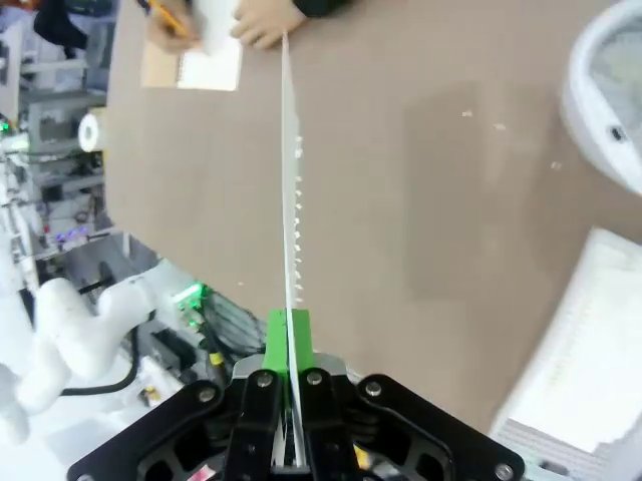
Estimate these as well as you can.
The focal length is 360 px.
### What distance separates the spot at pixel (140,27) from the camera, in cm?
around 57.2 cm

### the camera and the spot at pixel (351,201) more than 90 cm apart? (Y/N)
N

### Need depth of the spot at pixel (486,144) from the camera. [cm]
around 33.6 cm

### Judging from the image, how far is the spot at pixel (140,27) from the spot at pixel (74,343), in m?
around 0.650 m

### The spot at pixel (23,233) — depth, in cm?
around 177.1 cm

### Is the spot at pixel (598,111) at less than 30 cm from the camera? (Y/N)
Y

